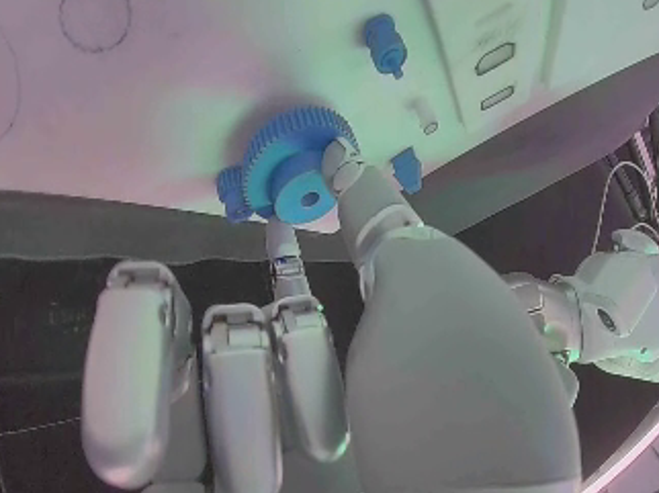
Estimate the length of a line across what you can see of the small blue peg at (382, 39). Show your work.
Physical size: about 2.3 cm
Endpoints: (374, 17), (398, 78)
Size in pixels = sqrt((398 - 374)^2 + (78 - 17)^2) = 66 px
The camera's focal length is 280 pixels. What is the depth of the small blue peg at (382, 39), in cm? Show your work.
Depth = focal length * physical size / size in pixels = 280 * 2.3 / 66 = 9.8 cm
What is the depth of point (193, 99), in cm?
9.1
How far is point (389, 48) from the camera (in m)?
0.090
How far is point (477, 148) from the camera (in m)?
0.232
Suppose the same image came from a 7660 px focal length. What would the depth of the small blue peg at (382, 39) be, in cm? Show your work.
Depth = focal length * physical size / size in pixels = 7660 * 2.3 / 66 = 266.9 cm
